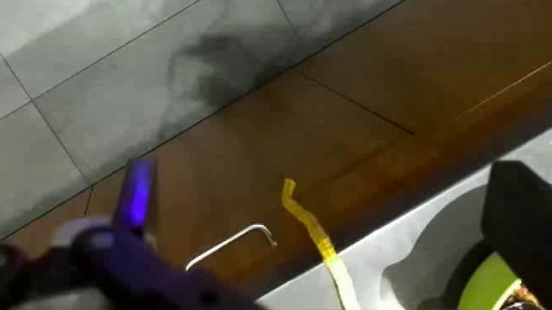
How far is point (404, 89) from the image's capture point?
91.5 centimetres

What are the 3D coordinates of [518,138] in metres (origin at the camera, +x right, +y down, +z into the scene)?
(0.220, -0.016, 0.588)

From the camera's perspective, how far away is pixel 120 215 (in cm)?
12.6

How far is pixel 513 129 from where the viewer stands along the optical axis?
603 millimetres

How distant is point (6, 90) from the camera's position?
137.8 centimetres

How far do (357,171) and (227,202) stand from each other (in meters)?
0.216

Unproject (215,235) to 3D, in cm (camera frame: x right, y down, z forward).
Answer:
(-7.8, 10.1, 77.7)

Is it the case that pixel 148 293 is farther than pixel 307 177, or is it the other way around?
pixel 307 177

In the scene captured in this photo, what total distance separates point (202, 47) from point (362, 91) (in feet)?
1.791

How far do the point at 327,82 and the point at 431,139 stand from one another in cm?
49.8

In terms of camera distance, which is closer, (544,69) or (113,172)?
(544,69)

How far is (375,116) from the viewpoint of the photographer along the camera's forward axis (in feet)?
2.864

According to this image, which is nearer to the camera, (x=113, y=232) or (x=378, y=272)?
(x=113, y=232)

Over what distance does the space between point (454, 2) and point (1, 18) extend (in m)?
0.982

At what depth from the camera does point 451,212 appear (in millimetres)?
579

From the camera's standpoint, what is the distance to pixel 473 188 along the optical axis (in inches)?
22.76

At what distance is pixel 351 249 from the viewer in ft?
1.868

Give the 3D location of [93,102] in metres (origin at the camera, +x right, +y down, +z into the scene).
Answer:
(-0.436, -0.126, 1.420)

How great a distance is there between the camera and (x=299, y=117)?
1.063 metres

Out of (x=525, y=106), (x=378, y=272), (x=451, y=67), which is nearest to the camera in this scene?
(x=378, y=272)

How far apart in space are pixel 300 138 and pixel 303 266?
0.402m

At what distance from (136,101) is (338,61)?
493mm

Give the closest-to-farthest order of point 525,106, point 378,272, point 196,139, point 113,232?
point 113,232
point 378,272
point 525,106
point 196,139
